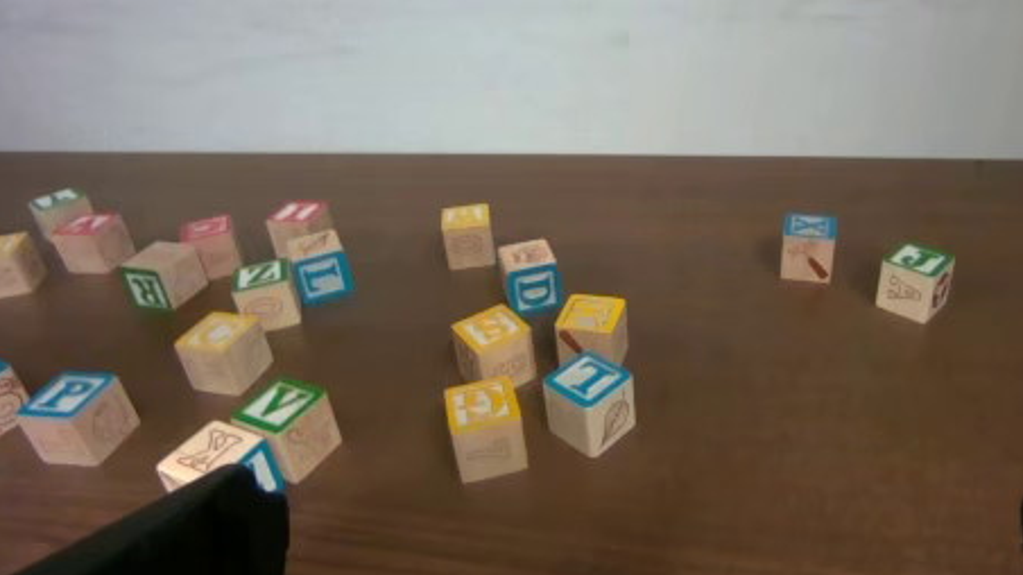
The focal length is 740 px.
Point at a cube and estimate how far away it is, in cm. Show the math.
Pixel: (78, 415)
Opposite edges: (55, 381), (105, 456)
Size in the image = √((105 - 55)² + (456 - 381)²) = 90 px
Real size ≈ 4.3 cm
Distance from the camera = focal length × real size / size in the image = 740 × 4.3 / 90 = 35.4 cm
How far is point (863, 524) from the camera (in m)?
0.295
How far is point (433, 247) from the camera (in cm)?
50.7
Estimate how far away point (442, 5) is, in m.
0.590
